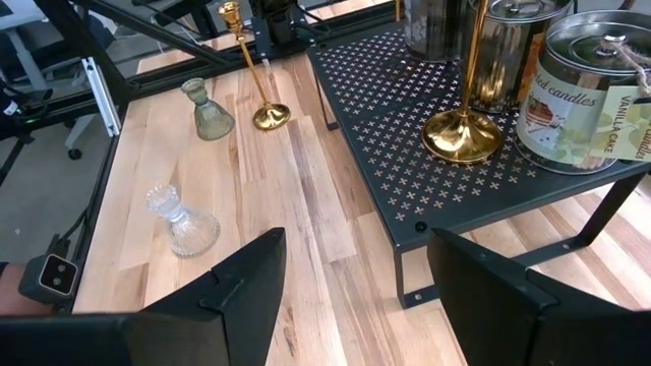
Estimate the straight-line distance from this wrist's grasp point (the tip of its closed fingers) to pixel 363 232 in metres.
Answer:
0.305

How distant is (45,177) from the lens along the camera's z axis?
2.033 feet

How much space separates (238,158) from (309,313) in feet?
0.937

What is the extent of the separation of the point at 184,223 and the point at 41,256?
0.585 ft

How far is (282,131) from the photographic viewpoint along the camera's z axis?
55.9 cm

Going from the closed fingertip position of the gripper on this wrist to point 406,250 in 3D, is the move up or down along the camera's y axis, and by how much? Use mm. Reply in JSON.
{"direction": "down", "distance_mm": 31}

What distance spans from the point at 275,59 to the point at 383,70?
1.299 feet

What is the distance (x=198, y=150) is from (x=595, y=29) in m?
0.534

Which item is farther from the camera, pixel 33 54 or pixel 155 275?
pixel 33 54

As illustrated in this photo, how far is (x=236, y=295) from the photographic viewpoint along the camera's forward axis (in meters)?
0.063

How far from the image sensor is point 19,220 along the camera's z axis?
1.816ft

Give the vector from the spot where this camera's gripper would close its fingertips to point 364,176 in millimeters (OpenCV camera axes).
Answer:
(18, -26, 181)

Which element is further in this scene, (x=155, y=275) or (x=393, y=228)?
(x=155, y=275)

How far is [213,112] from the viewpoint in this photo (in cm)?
56.5

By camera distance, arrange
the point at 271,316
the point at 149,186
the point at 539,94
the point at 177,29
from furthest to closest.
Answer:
the point at 177,29, the point at 149,186, the point at 539,94, the point at 271,316

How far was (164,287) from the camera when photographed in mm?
408

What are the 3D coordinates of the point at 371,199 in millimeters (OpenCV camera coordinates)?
(33, 13, 277)

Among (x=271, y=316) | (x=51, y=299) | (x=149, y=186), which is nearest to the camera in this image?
(x=271, y=316)

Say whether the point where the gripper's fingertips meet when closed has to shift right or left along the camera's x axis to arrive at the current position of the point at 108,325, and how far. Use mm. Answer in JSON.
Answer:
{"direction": "left", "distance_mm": 34}

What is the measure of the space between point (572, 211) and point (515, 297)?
399 millimetres

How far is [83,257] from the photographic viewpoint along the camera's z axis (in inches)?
18.08

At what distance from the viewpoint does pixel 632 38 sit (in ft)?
0.702

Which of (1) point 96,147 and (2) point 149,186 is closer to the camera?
(2) point 149,186

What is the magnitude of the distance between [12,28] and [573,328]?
7.558 ft

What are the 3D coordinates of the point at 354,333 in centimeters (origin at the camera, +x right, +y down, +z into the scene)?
(2.3, 15.3, 33.7)

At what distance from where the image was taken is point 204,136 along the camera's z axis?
0.577 metres

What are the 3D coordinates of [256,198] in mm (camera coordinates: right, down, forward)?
(-108, 20, 475)
